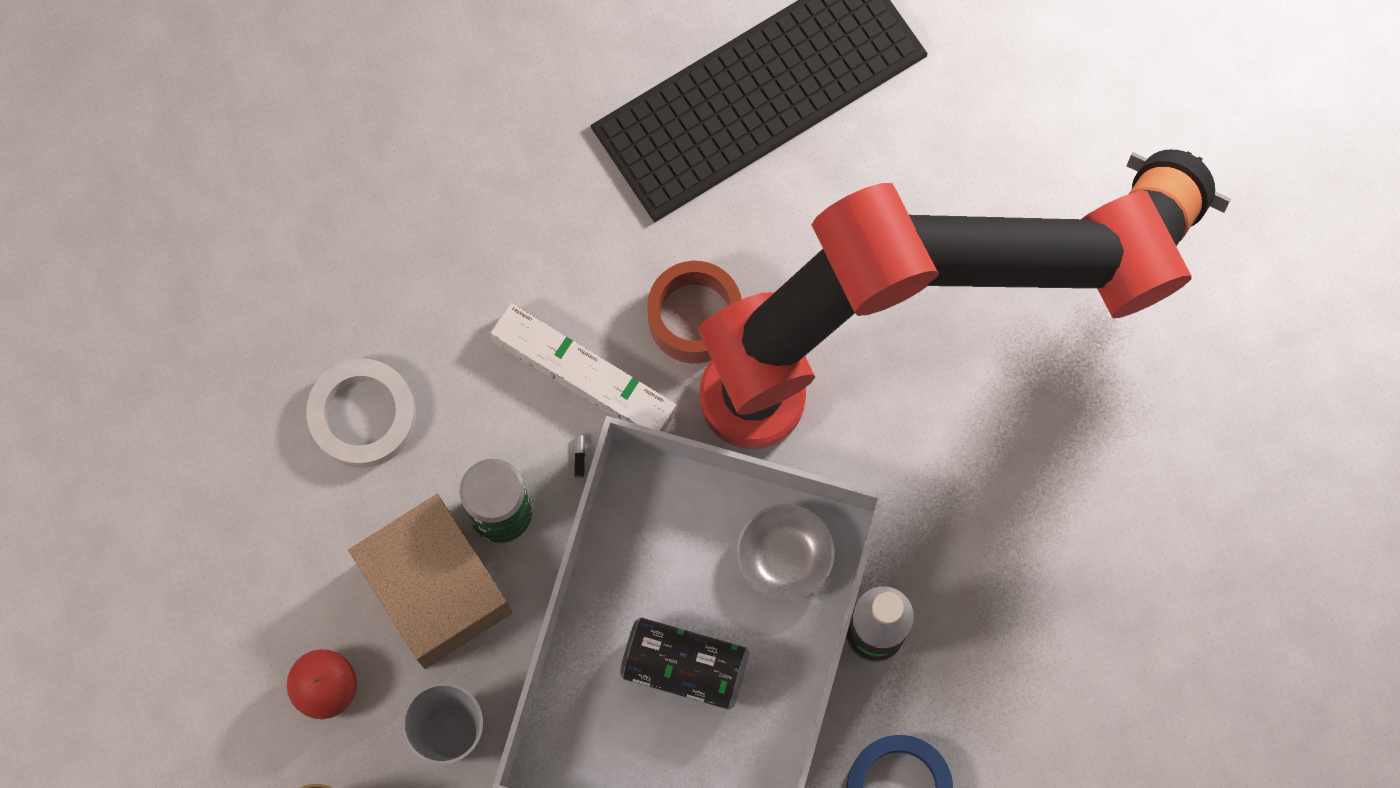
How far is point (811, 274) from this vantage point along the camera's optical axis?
2302 mm

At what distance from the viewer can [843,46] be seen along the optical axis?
2.71 meters

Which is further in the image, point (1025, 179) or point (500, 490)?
point (1025, 179)

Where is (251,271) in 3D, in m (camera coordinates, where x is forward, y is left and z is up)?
(2.664, 0.487, 0.133)

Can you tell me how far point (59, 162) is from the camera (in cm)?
269.4

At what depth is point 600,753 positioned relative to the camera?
8.326 ft

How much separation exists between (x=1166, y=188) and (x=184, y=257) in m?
1.05

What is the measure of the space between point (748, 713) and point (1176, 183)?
2.280 feet

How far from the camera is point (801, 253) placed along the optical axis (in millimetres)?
2669

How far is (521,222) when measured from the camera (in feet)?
8.79

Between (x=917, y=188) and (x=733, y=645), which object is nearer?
(x=733, y=645)

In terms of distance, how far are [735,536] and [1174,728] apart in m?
0.50

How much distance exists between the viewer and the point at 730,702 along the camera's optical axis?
2.50 m

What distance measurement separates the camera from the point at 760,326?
2.38 metres

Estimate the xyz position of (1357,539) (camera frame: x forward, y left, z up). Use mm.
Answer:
(2595, -695, -154)

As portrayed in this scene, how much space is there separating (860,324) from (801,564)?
0.892 feet
